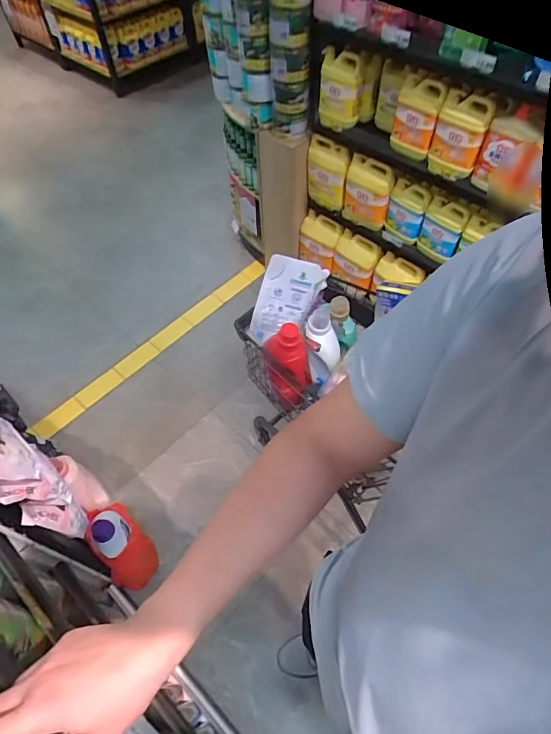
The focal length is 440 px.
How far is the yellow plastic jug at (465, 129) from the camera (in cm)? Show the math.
Opposite edges: (476, 92), (443, 178)
Real span ≈ 30.7 cm
Span in pixels = √((476 − 443)² + (178 − 92)²) = 92 px
Distance = focal length × real span ÷ span in pixels = 440 × 30.7 ÷ 92 = 146.8 cm
